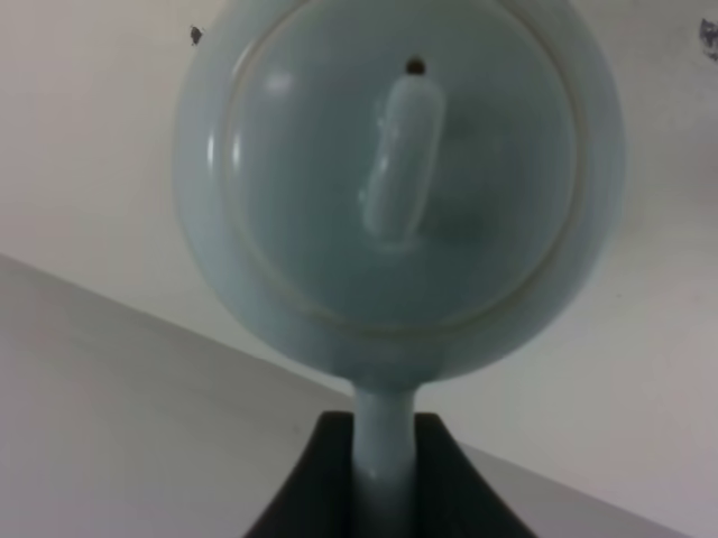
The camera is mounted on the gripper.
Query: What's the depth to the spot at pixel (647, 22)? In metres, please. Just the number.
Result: 0.205
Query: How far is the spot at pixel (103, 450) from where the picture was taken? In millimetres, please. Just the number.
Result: 429
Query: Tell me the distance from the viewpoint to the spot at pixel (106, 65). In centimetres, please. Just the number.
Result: 29.4
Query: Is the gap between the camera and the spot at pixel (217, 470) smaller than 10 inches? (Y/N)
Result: N.
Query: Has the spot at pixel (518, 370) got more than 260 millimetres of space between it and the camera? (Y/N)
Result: Y.
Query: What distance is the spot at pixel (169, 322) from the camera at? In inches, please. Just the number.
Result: 17.6
